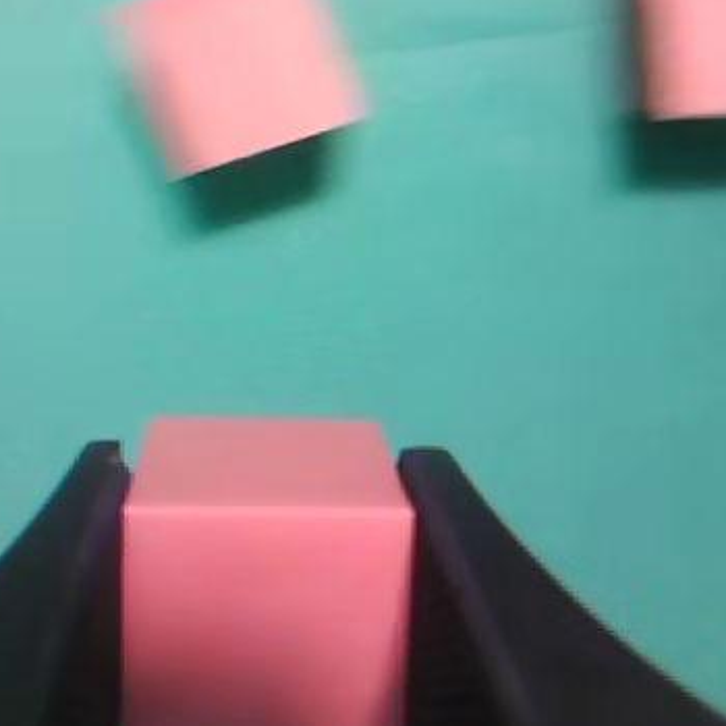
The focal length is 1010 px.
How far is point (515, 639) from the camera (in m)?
0.079
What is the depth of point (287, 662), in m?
0.104
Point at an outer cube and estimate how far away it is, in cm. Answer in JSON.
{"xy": [268, 527], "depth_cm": 10.2}
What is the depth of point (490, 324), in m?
0.205
